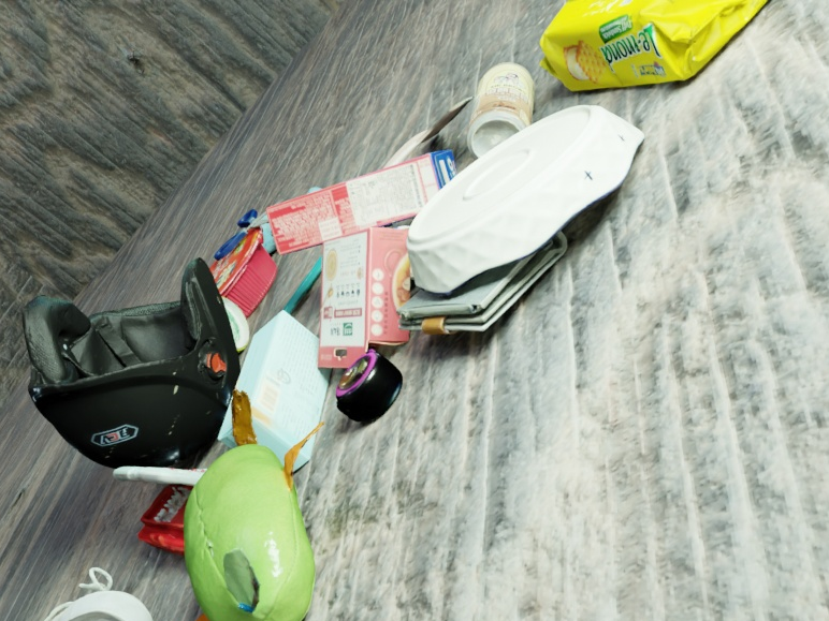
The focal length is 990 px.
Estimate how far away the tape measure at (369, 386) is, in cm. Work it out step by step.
Endpoints: (342, 413), (392, 363)
True span ≈ 6.0 cm
Span in pixels = sqrt((392 - 342)^2 + (413 - 363)^2) = 71 px
Depth = focal length * true span / span in pixels = 990 * 6.0 / 71 = 83.7 cm
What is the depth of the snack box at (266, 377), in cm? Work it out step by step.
Endpoints: (298, 320), (259, 445)
True span ≈ 12.7 cm
Span in pixels = sqrt((298 - 259)^2 + (445 - 320)^2) = 131 px
Depth = focal length * true span / span in pixels = 990 * 12.7 / 131 = 96.0 cm
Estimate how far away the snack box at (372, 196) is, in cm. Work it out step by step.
Endpoints: (272, 234), (455, 173)
True span ≈ 20.3 cm
Span in pixels = sqrt((455 - 272)^2 + (234 - 173)^2) = 193 px
Depth = focal length * true span / span in pixels = 990 * 20.3 / 193 = 104.1 cm
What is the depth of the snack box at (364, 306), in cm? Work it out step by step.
Endpoints: (349, 234), (348, 367)
True span ≈ 12.6 cm
Span in pixels = sqrt((349 - 348)^2 + (367 - 234)^2) = 133 px
Depth = focal length * true span / span in pixels = 990 * 12.6 / 133 = 93.8 cm
